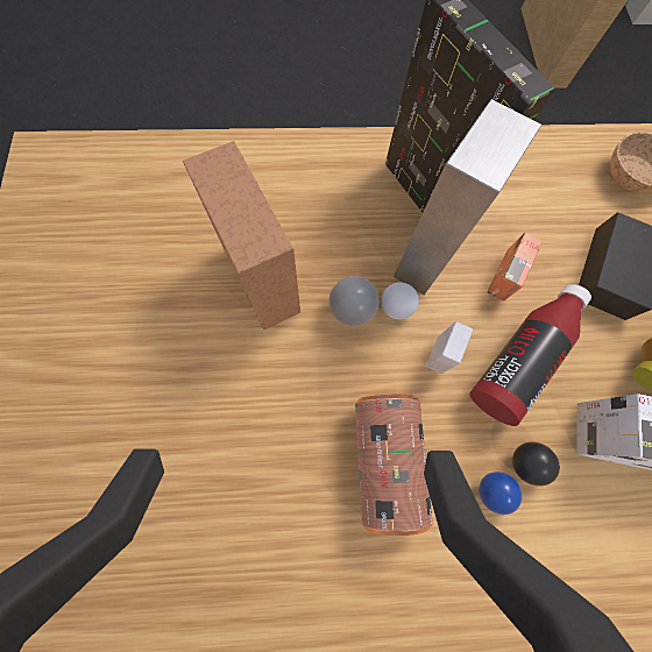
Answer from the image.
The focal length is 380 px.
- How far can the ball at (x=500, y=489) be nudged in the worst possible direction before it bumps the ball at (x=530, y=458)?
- 0.7 cm.
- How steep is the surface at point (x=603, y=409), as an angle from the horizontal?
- 90°.
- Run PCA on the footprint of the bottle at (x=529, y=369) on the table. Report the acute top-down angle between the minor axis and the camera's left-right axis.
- 36°.
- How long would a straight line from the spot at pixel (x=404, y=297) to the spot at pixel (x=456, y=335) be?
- 7.0 cm.
